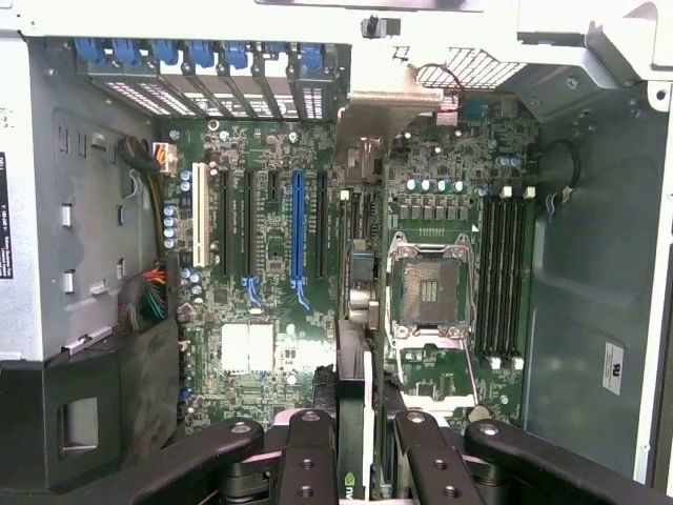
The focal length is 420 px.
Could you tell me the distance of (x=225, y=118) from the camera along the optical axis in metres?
0.347

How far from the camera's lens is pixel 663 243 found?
0.215m

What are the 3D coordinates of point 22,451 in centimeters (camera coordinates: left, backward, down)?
(16.7, -21.9, 10.4)

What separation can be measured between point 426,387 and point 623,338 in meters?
0.171

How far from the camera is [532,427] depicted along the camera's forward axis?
14.10 inches

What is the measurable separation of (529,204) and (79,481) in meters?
0.379

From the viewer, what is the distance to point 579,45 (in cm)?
22.0

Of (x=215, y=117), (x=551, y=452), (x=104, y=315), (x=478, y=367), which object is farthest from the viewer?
(x=478, y=367)

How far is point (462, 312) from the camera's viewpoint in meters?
0.366

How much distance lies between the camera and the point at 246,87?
0.266 meters

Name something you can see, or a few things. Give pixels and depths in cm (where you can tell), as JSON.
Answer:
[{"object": "blue clips", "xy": [200, 51], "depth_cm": 22.5}, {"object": "thin flat dark rectangular gpu", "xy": [355, 358]}, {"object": "narrow silver metal bracket", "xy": [388, 104]}, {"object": "green motherboard", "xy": [263, 263], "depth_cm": 35.9}]

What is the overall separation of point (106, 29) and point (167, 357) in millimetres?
225

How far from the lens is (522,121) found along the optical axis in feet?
1.157

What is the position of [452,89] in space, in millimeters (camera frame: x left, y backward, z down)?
(-89, -314, -128)

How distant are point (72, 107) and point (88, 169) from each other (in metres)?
0.037

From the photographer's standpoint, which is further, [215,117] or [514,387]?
[514,387]

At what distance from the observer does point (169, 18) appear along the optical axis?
0.196 m

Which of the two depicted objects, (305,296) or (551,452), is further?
(305,296)
